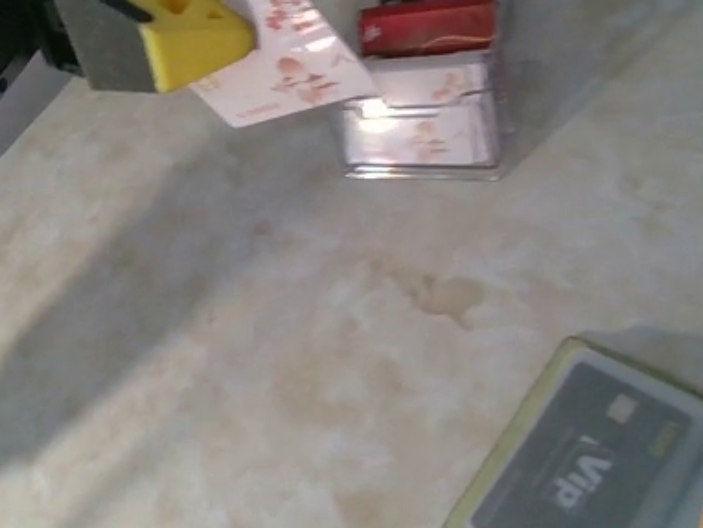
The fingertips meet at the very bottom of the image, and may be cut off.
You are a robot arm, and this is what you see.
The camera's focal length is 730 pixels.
[INFO] the dark grey VIP card seen at <565, 501> L/R of the fingertips: Right.
[INFO] left or right from the fingertips to the pink card seen at <299, 68>: Left.
[INFO] forward distance from the fingertips along the gripper's axis to the dark grey VIP card seen at <565, 501>: 14 centimetres.
[INFO] fingertip plane to the pink card seen at <299, 68>: 20 centimetres.
